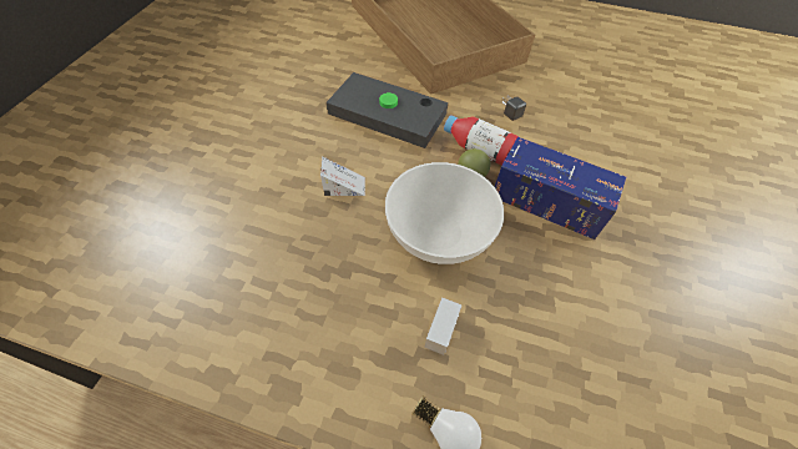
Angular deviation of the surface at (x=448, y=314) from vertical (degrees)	90
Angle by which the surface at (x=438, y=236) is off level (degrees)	0
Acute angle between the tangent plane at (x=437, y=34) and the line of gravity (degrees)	90
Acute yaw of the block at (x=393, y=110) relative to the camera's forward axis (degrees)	67
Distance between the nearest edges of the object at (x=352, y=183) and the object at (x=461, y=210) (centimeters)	7
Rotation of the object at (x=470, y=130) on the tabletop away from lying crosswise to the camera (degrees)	33
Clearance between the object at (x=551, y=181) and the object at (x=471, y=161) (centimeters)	2
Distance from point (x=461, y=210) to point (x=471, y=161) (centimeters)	8
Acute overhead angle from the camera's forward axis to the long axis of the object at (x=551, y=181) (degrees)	64
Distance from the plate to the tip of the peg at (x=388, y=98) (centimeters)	1
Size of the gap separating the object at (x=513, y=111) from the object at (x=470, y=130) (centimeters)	7
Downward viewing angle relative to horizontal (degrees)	55
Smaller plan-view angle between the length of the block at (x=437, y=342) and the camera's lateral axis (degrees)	68
